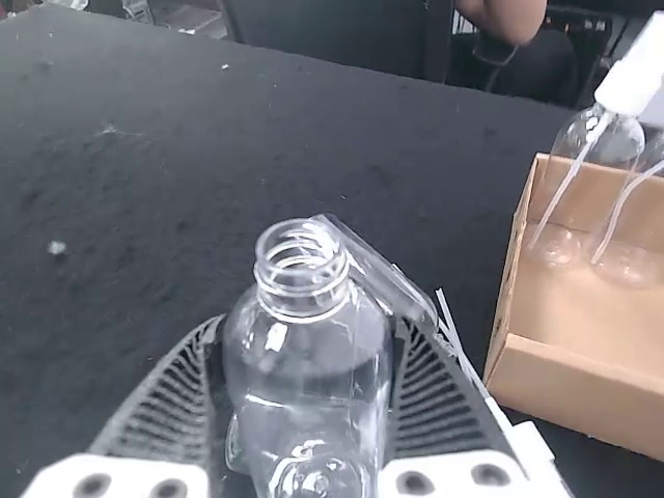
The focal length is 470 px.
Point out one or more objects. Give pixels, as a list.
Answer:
- clear bottle (302, 341)

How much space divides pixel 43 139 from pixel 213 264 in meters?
0.271

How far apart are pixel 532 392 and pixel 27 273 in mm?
363

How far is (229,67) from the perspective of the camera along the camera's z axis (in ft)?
1.898

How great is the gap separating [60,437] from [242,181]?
246mm

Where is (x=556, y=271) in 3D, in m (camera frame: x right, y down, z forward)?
(0.164, 0.019, 0.337)

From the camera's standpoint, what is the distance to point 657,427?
0.721 ft

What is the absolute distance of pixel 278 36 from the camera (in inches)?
29.82

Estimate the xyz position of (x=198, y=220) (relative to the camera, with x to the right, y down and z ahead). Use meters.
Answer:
(-0.109, -0.020, 0.403)

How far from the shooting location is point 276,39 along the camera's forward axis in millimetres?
760

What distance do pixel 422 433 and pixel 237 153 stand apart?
0.410 metres

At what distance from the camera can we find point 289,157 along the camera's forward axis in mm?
456

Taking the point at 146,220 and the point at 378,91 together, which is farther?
the point at 378,91

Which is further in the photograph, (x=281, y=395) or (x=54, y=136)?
(x=54, y=136)

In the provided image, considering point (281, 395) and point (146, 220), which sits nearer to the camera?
point (281, 395)

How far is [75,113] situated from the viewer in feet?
1.722

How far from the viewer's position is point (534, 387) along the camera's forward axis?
9.33 inches

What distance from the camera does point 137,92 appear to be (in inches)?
21.57
